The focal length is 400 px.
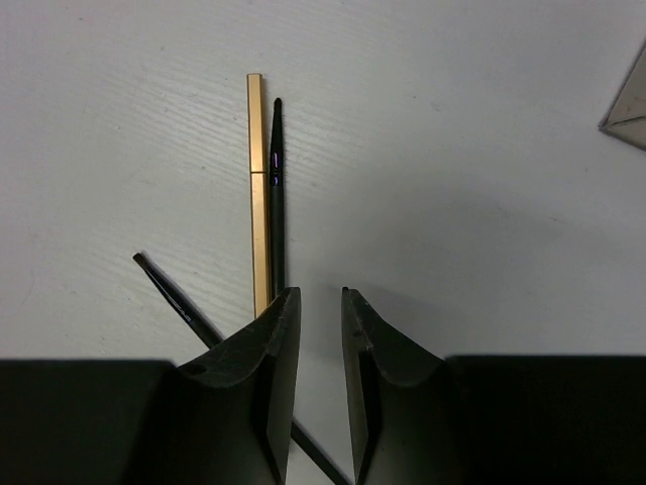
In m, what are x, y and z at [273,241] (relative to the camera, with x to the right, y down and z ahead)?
(-0.020, 0.000, 0.169)

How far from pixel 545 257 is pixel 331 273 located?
0.09 meters

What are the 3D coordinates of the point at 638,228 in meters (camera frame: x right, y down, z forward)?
(0.135, -0.005, 0.166)

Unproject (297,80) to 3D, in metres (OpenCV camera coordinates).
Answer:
(-0.009, -0.067, 0.164)

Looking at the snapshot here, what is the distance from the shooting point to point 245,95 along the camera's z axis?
166 millimetres

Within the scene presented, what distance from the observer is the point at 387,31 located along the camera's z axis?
0.528 feet

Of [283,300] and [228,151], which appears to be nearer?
[283,300]

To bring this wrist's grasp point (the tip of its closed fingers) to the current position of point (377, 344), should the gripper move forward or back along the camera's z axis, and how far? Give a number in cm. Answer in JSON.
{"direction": "back", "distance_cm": 5.9}

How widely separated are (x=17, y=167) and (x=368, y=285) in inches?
6.39

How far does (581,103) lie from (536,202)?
0.04 metres

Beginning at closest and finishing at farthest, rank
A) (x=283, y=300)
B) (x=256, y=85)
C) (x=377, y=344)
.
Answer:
(x=377, y=344)
(x=283, y=300)
(x=256, y=85)

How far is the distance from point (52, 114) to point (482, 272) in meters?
0.20

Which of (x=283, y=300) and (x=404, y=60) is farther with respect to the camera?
(x=404, y=60)

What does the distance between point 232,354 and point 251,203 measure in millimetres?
92

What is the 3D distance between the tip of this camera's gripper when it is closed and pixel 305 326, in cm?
3.3

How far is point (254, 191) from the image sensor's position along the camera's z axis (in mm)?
166

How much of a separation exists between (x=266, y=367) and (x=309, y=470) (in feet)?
0.41

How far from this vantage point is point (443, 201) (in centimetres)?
16.8

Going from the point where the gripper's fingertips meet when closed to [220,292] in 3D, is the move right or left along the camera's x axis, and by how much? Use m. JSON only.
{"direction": "left", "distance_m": 0.044}

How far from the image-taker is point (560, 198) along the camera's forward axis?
0.545ft

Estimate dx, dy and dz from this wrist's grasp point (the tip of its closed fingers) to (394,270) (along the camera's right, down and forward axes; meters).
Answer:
(0.032, -0.008, 0.023)

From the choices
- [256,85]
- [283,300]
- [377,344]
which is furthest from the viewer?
[256,85]

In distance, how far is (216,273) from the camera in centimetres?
17.5

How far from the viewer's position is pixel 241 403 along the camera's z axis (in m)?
0.06

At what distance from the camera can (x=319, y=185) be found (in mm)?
169

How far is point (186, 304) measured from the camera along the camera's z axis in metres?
0.18
